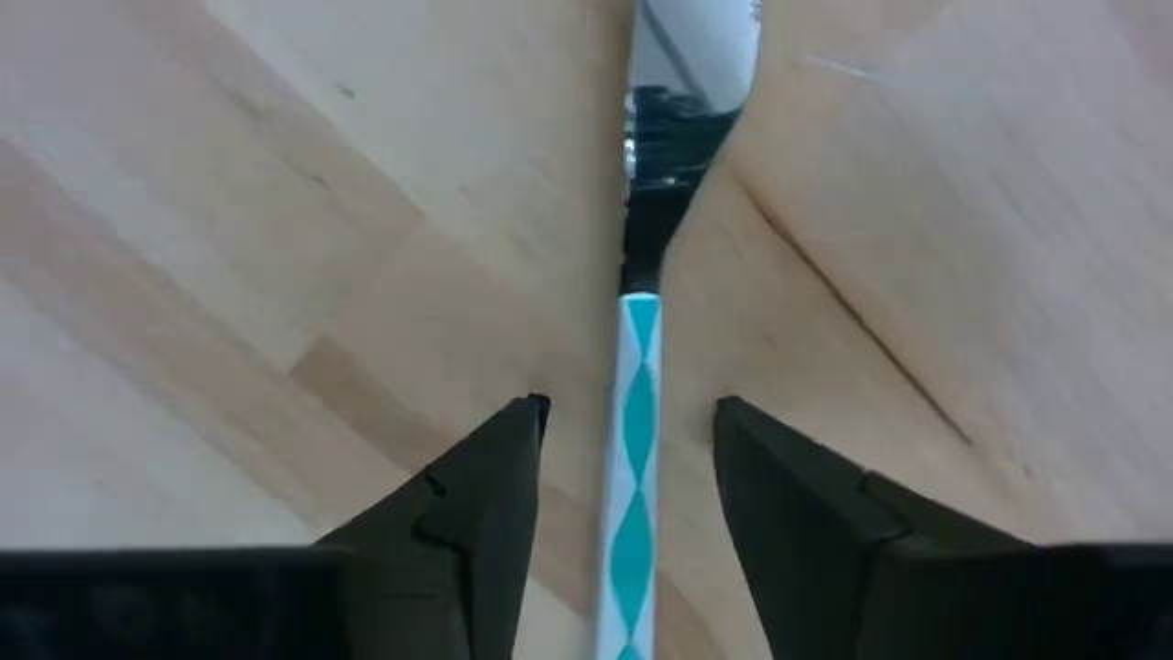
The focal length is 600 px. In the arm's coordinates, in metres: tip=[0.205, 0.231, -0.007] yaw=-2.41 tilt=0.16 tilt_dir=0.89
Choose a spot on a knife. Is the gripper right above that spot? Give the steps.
Knife: pixel (693, 39)
Where the gripper would land: (639, 427)
Gap right in the image ≈ 0.005 m
Gap up in the image ≈ 0.064 m
Image right, in the arm's axes = (cos(yaw), sin(yaw)) = (cos(-2.41), sin(-2.41)) = (-0.744, -0.668)
Image up, in the arm's axes = (-sin(yaw), cos(yaw)) = (0.668, -0.744)
Move = gap right * image right + gap up * image up = 0.005 * (-0.744, -0.668) + 0.064 * (0.668, -0.744) = (0.039, -0.051) m
Target = tip + move = (0.205, 0.231) + (0.039, -0.051) = (0.244, 0.180) m
Distance to move = sqrt(0.039^2 + (-0.051)^2) = 0.064 m
Lined up (within 0.02 m)? 0.064 >= 0.02, so no
